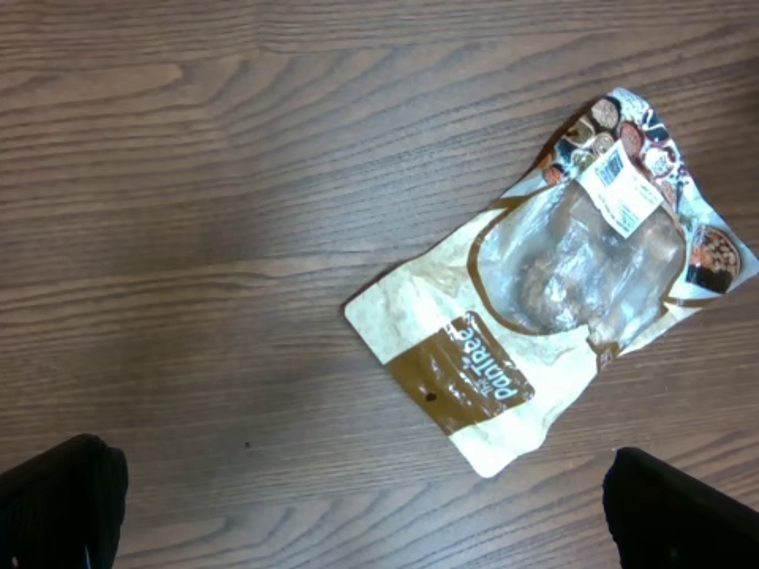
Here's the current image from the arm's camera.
Query: I need the width of the packet. (in centimetres)
Result: 12.5 cm
Query: width check, the white barcode label at column 622, row 192 vs 10 cm: is it wider
Answer yes or no.
Result: no
Query: How long is the packet from one end to the other in centimetres?
Result: 23.0 cm
Query: Please tell me the depth of the white barcode label at column 622, row 192 as seen from the camera. (in centimetres)
Result: 32.1 cm
Query: distance camera the packet
(in centimetres)
Result: 32.2 cm
